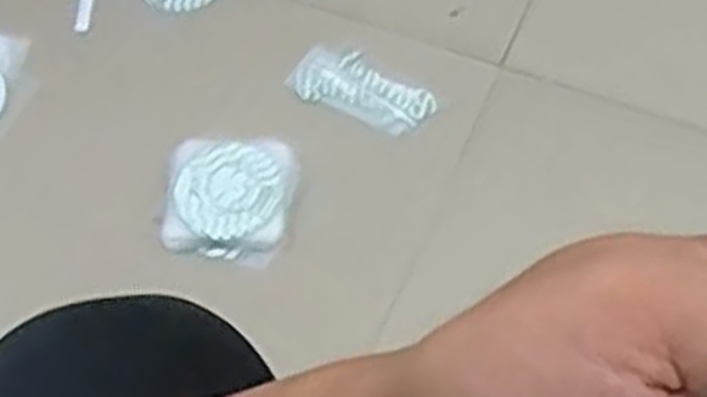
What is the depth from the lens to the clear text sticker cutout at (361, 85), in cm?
74.3
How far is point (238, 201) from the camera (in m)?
0.695
